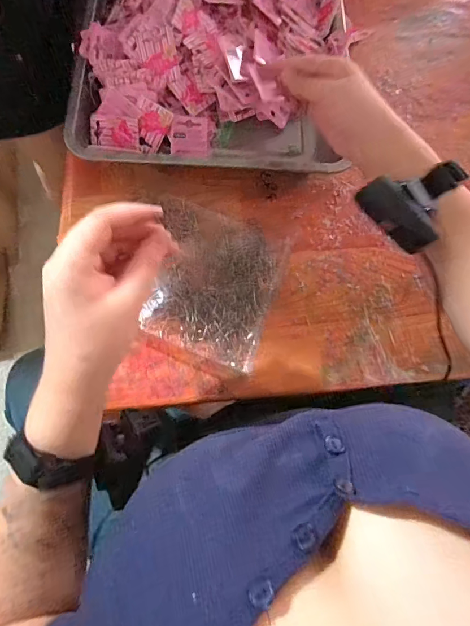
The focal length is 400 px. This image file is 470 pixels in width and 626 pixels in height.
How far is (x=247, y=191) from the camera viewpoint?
0.475m

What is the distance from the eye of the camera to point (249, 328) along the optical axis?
44.5cm

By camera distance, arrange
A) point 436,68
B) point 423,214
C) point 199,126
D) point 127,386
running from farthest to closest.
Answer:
point 436,68, point 199,126, point 127,386, point 423,214

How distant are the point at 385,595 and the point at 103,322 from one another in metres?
0.205

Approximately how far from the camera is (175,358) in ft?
1.422

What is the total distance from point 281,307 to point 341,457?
23.0cm

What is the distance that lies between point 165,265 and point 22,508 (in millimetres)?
251

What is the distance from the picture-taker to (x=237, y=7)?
0.467m

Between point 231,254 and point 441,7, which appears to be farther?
point 441,7

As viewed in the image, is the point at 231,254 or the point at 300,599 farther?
the point at 231,254

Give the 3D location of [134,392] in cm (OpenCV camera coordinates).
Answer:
(-10.5, 7.9, 42.1)

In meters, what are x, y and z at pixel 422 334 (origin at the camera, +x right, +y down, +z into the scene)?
(0.208, 0.020, 0.466)

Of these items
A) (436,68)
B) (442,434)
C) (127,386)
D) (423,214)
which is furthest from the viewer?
(436,68)

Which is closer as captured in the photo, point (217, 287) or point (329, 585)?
point (329, 585)

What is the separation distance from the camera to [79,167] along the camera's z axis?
46.0cm

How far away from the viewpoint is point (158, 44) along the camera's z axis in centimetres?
43.0

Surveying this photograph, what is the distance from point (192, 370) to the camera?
0.432 m

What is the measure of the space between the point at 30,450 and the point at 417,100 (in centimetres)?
59.2

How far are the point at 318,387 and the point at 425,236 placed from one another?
0.627ft

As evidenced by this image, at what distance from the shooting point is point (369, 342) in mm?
459

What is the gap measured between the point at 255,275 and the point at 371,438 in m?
0.242

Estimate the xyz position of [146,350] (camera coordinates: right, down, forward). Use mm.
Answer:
(-96, 37, 432)

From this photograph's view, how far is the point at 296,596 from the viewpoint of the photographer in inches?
8.31
